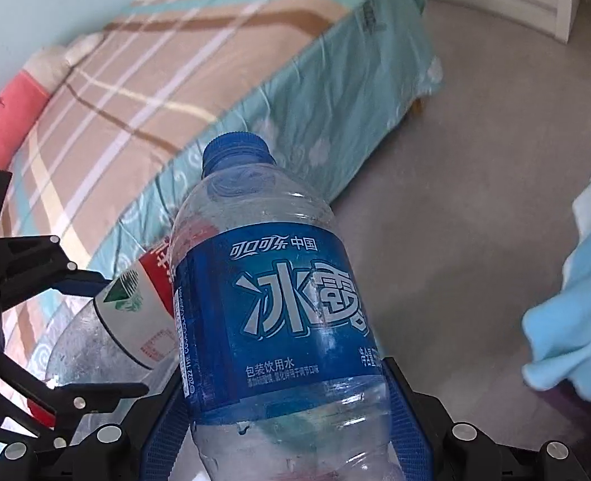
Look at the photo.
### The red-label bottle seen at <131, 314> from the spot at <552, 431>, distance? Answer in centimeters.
Looks like 78.7 centimeters.

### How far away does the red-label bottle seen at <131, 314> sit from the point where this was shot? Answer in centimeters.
About 16.9 centimeters from the camera.

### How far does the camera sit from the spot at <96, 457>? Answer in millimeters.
Approximately 58 millimeters.

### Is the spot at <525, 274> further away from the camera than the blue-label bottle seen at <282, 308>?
yes

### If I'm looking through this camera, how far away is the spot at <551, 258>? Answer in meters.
Somewhere near 0.631 meters.

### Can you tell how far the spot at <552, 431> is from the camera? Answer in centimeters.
Roughly 48.2 centimeters.

